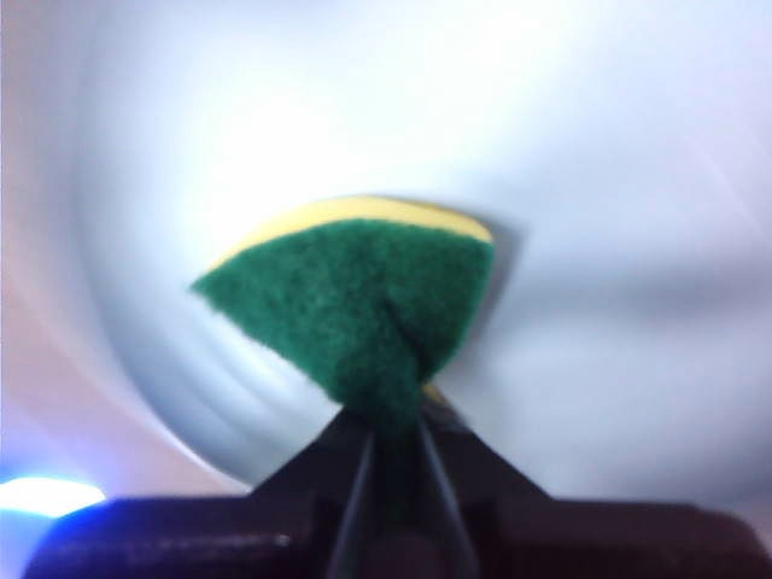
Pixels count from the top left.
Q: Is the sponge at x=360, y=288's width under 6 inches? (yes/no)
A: yes
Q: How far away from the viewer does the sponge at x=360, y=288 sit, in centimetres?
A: 13.4 centimetres
